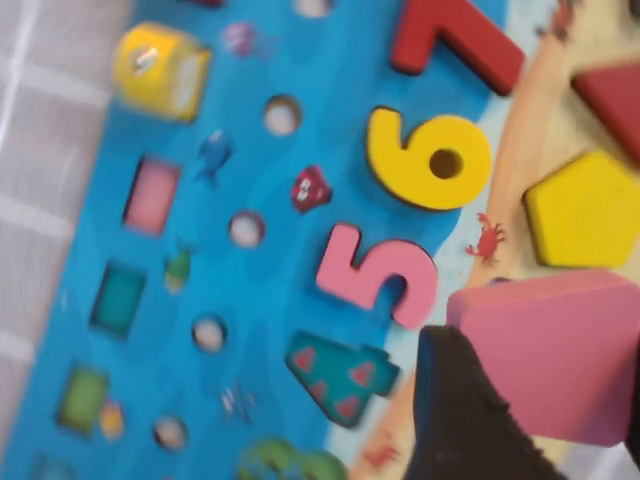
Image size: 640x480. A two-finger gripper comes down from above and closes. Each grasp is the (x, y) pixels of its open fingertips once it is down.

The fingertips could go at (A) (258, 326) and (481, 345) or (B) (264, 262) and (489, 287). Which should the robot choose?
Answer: B

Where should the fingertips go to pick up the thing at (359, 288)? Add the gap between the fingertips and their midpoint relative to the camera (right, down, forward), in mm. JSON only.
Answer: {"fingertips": [[293, 173], [462, 371]], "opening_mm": 84, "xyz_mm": [18, 9, 195]}

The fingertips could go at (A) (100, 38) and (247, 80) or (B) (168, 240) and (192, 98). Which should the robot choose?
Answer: A

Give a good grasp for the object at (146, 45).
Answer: [[108, 60], [231, 94]]

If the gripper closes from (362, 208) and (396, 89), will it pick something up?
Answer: Yes

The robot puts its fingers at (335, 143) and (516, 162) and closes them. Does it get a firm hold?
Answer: Yes

